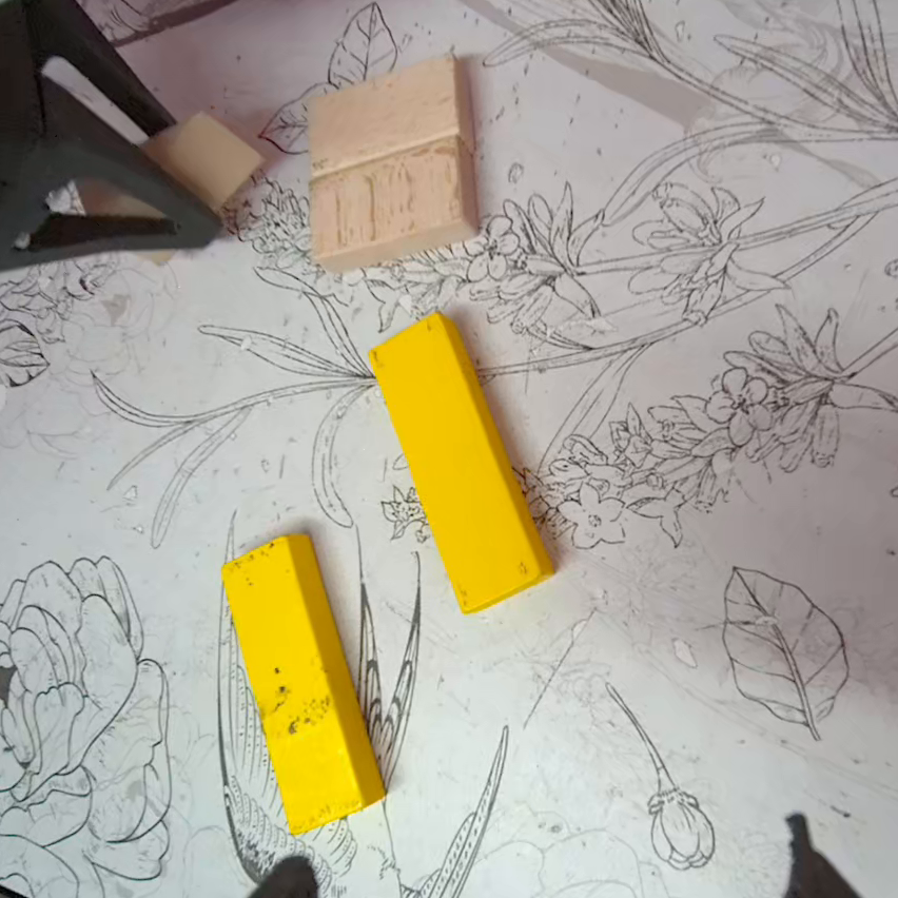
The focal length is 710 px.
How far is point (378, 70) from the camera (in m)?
0.273
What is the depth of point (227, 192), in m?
0.267
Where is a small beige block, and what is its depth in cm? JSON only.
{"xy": [392, 130], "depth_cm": 25.2}
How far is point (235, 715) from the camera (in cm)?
26.5
